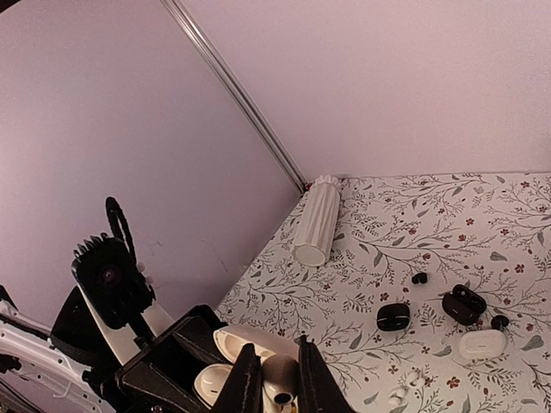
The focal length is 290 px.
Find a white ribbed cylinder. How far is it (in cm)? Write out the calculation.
Pixel: (318, 219)
Endpoints: (301, 217), (335, 224)
Size in the image = √((335 − 301)² + (224 − 217)²) = 35 px
Actual size ≈ 7.7 cm
Depth = focal length × actual size ÷ size in the image = 290 × 7.7 ÷ 35 = 63.8 cm
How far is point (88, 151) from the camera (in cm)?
56.6
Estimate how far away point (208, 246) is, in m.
0.770
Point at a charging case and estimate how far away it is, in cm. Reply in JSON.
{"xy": [485, 343], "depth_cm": 28.1}
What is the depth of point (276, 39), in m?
0.604
